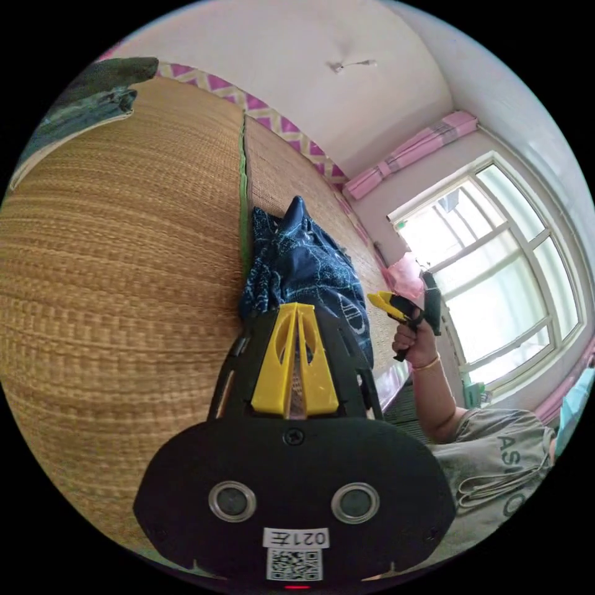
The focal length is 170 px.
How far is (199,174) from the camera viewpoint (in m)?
0.275

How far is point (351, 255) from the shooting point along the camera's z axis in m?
0.829

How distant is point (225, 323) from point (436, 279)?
2273mm

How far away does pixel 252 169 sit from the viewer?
1.556 ft

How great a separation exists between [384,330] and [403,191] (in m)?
2.171

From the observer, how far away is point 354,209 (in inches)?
87.76

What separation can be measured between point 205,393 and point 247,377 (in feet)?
0.454

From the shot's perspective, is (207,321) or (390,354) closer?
(207,321)

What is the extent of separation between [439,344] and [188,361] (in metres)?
2.104

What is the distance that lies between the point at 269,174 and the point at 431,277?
6.151ft

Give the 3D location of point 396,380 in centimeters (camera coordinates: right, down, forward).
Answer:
(37.6, 30.1, 58.4)

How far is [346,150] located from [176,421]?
2.873m

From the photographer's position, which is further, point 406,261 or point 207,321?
point 406,261

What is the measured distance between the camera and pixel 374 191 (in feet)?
6.688

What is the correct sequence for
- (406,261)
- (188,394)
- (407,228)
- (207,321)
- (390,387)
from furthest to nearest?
1. (407,228)
2. (406,261)
3. (390,387)
4. (207,321)
5. (188,394)

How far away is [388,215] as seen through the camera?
193.0 centimetres

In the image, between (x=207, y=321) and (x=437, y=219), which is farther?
(x=437, y=219)

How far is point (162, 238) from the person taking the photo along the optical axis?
185 mm

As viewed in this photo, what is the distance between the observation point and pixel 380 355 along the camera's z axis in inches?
21.70

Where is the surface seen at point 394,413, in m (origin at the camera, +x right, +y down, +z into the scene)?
(1.039, 1.209, 1.534)

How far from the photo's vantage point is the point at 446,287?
160.9 cm

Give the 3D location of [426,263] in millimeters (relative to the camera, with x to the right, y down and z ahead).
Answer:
(1537, -485, 1762)

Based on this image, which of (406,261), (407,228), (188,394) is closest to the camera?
(188,394)
